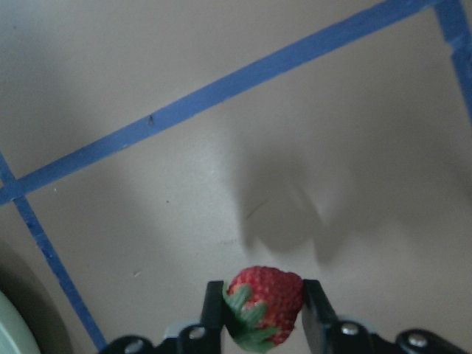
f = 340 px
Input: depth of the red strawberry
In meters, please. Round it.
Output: 0.13
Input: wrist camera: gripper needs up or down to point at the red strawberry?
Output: up
